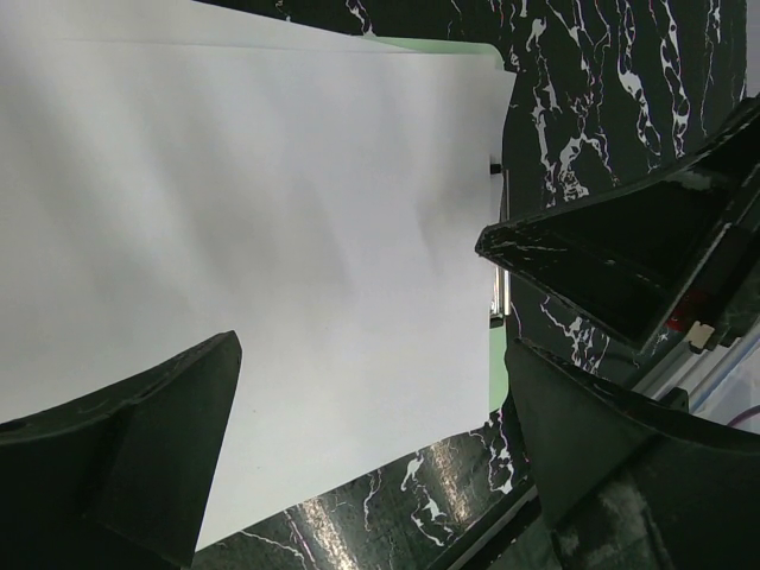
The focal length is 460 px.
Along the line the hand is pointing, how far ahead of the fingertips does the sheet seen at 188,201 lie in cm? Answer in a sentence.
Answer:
The sheet seen at 188,201 is 6.2 centimetres ahead.
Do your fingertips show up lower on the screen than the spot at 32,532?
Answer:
No.
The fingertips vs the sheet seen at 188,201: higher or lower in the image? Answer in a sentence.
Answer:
In the image, the fingertips appear lower than the sheet seen at 188,201.
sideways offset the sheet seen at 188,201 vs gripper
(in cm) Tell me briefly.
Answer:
7.5 centimetres to the left, roughly.
